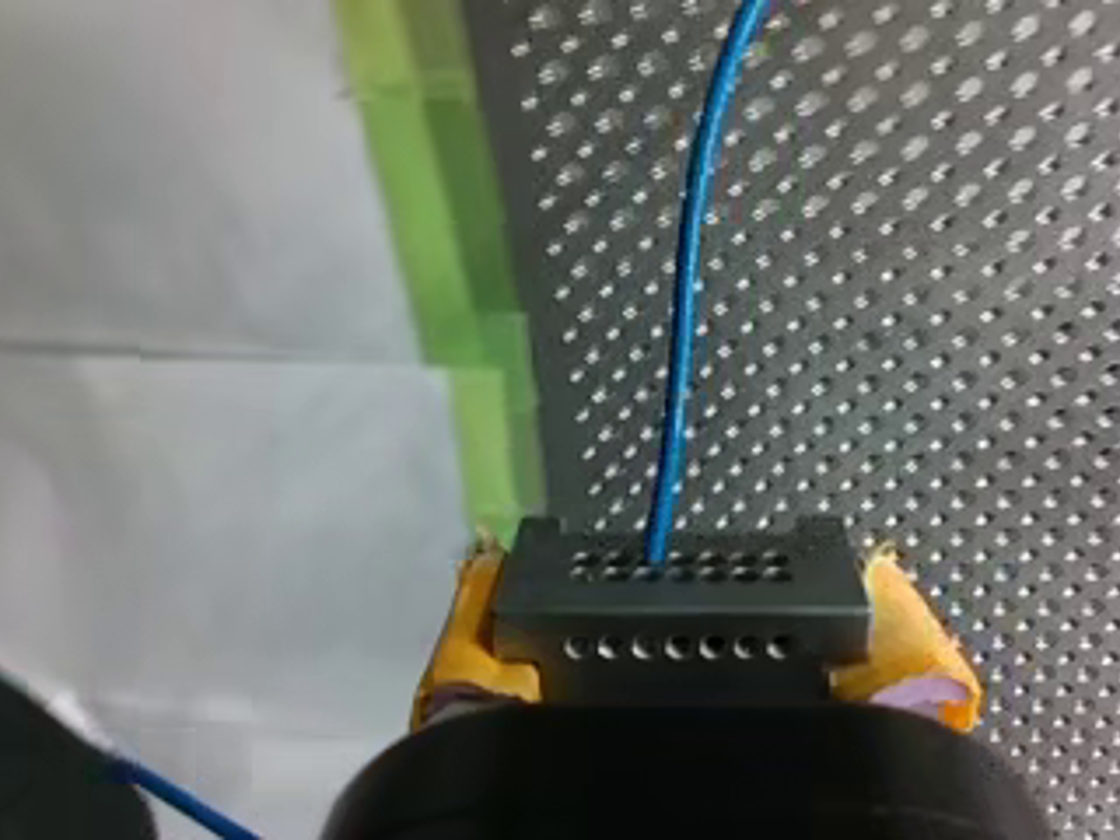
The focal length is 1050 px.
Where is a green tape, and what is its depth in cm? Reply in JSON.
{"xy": [407, 61], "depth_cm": 42.4}
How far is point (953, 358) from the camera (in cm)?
45.2
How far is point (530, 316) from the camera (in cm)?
46.9
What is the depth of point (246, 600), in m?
0.59
